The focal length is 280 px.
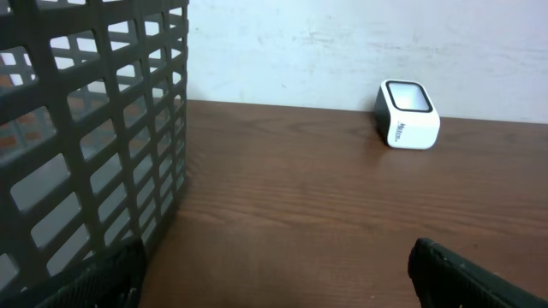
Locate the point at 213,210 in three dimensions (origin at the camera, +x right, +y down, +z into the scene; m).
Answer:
(-0.075, 0.068, 0.336)

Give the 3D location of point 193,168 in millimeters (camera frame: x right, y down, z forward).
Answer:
(-120, 20, 404)

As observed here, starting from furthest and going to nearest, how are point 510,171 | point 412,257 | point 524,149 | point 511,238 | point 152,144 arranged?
point 524,149 > point 510,171 > point 511,238 > point 152,144 > point 412,257

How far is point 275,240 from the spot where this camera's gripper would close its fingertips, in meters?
0.22

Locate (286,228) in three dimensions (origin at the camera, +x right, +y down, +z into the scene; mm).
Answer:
(12, 86, 321)

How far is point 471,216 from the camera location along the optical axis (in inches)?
14.16

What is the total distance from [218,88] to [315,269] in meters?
0.44

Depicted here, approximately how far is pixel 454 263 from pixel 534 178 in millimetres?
526

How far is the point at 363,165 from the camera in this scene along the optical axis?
1.446ft

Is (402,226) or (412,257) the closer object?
(412,257)

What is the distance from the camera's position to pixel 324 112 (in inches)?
23.73

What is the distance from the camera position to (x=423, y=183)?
413 millimetres

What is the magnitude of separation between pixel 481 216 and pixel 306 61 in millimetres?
401

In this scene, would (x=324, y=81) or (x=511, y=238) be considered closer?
(x=511, y=238)

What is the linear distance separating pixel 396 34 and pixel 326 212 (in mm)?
400

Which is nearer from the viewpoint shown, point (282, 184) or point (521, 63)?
point (282, 184)

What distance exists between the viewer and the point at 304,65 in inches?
22.56

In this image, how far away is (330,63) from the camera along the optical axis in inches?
22.45

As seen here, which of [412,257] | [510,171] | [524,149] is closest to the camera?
[412,257]

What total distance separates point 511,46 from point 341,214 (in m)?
0.53

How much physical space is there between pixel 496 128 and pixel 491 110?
55 mm

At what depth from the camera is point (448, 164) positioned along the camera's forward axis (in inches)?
18.15

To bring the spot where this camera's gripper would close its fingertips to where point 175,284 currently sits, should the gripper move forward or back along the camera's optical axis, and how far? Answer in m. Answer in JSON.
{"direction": "forward", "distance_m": 0.159}

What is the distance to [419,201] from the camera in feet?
1.24

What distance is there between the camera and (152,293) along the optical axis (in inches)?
9.66

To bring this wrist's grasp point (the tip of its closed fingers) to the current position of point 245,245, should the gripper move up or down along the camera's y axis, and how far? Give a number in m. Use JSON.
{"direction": "down", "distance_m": 0.064}

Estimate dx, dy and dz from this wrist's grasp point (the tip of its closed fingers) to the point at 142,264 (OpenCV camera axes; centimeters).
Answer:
(-4.7, 0.6, 0.5)
